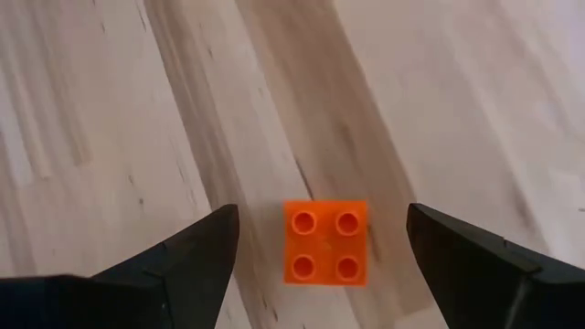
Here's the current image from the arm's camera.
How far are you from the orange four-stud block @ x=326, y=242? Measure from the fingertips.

1.0 centimetres.

